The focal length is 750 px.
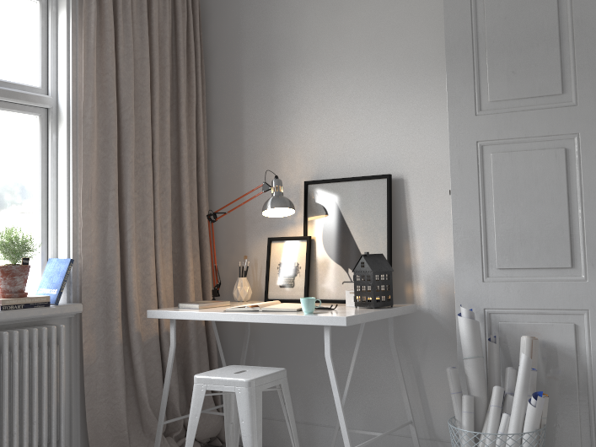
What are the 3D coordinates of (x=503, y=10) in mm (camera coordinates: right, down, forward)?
(887, -917, 3173)

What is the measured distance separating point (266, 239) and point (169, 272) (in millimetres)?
537

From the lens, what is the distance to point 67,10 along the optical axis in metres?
3.58

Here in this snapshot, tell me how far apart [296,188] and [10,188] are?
4.56ft

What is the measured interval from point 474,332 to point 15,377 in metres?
1.91

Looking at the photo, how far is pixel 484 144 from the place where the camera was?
320cm

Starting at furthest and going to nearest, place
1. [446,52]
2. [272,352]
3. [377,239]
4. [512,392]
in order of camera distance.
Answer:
[272,352] → [377,239] → [446,52] → [512,392]

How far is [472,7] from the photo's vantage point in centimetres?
323

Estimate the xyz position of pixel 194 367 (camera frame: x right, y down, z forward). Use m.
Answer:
(-0.54, 0.74, 3.91)

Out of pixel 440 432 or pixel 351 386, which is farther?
pixel 351 386

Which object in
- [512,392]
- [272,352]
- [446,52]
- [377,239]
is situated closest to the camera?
[512,392]

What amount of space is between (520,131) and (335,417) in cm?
167

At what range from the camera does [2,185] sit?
11.2 feet

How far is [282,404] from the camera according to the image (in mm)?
3322

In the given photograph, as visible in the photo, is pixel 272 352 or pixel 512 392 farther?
pixel 272 352

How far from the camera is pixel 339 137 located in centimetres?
377

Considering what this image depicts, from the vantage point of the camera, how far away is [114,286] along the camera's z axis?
3.59 metres

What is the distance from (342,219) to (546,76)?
117cm

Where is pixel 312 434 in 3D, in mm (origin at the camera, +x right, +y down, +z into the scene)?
(73, 1068, 3837)

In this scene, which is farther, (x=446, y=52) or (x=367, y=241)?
(x=367, y=241)

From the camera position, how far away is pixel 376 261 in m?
3.33

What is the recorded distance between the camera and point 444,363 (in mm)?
3439

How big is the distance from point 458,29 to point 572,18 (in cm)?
48
